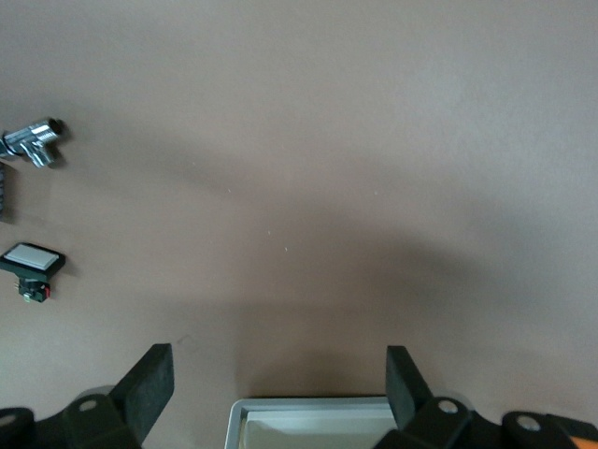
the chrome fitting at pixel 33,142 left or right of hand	left
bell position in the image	bell not visible
